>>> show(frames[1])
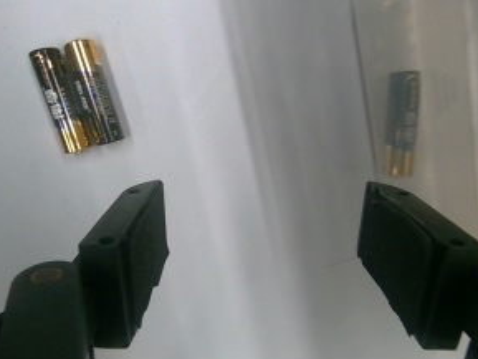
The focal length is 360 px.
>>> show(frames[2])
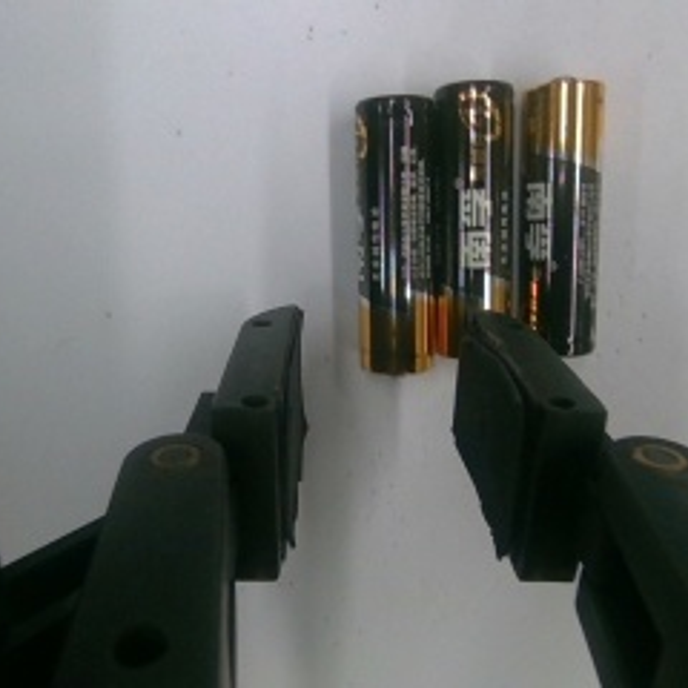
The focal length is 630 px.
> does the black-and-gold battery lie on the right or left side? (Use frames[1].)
left
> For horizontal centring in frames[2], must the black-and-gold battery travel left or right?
left
